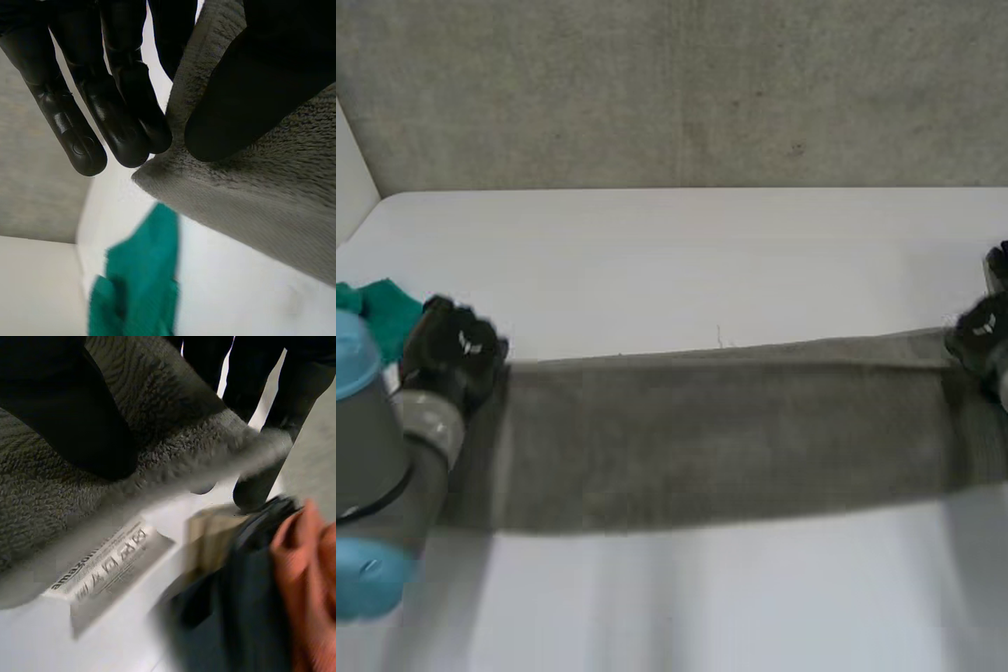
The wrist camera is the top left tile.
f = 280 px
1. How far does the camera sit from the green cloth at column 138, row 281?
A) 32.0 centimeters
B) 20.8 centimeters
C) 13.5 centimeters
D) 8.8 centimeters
A
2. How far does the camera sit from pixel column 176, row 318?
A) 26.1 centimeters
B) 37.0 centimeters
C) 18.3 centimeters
A
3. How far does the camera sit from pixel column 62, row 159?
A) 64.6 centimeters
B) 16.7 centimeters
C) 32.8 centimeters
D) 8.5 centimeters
A
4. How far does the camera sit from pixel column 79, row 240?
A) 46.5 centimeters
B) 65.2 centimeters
B
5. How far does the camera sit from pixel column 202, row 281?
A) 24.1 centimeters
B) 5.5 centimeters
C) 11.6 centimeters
A
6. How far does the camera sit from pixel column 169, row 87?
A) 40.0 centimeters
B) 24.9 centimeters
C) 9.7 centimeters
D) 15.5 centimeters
A
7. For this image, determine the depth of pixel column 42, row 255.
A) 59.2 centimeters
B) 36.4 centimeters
A
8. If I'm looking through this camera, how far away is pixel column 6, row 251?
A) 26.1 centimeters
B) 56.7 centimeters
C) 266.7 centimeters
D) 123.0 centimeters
B
